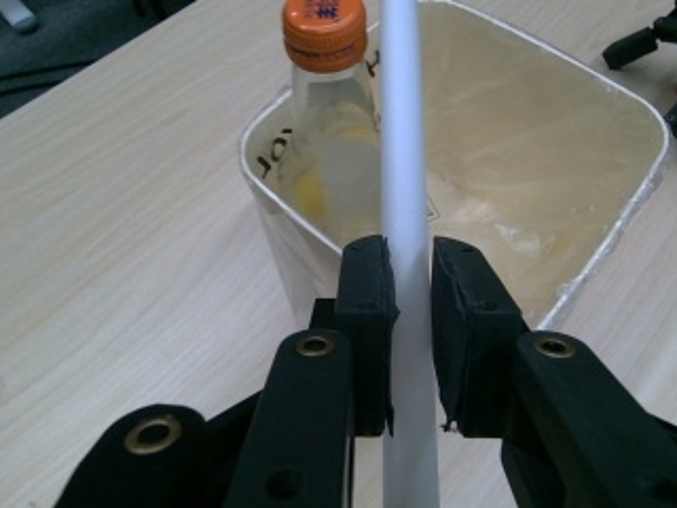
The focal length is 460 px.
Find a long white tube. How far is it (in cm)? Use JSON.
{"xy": [409, 449], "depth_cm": 9.4}
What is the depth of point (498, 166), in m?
0.313
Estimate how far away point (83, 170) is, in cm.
38.3
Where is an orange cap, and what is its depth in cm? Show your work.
Position in the image: (324, 24)
Edge pixels: (284, 37), (367, 37)
Size in the image = 367 - 284 = 83 px
Real size: about 2.7 cm
Depth = focal length * real size / size in the image = 460 * 2.7 / 83 = 15.0 cm
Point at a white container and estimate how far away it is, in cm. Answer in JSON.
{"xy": [549, 142], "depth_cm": 26.9}
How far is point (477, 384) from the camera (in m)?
0.081
